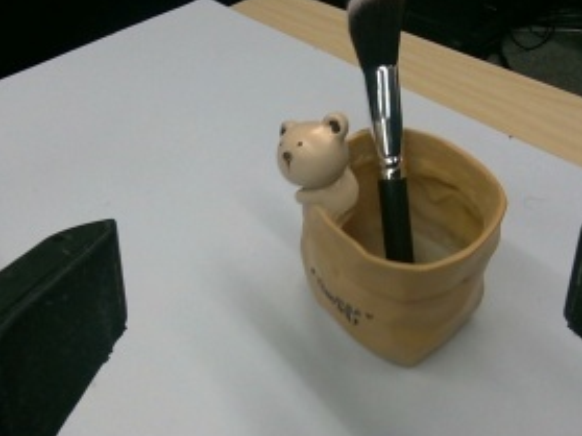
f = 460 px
Looking at the small bear at column 313, row 155 and the spot at pixel column 220, row 97, the one further back is the spot at pixel column 220, row 97.
Between the spot at pixel column 82, row 34 and the spot at pixel column 247, row 382, the object deeper in the scene is the spot at pixel column 82, row 34.
From the lens, the tan holder at column 405, row 272 is about 14.8 cm away.
A straight line from the small bear at column 313, row 155 to the tan holder at column 405, row 272 would be 5.1 cm long.
The camera sees the spot at pixel column 224, row 328 at a depth of 23.0 cm.
The z-distance from the camera to the makeup brush at column 384, row 115 is 17.9 cm.
The depth of the spot at pixel column 553, row 126 is 32.7 cm.
